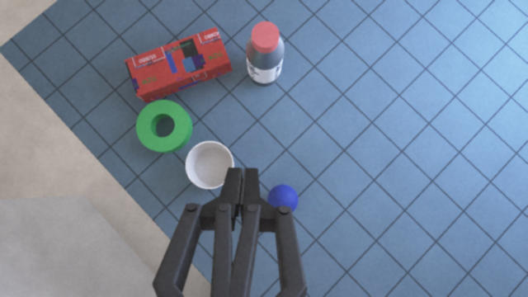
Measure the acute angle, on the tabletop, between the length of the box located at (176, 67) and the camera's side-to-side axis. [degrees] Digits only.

22

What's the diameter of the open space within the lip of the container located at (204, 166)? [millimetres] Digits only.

57

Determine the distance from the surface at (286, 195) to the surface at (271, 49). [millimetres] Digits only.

170

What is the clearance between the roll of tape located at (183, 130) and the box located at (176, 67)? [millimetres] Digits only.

9

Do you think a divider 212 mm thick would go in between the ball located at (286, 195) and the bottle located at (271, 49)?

no

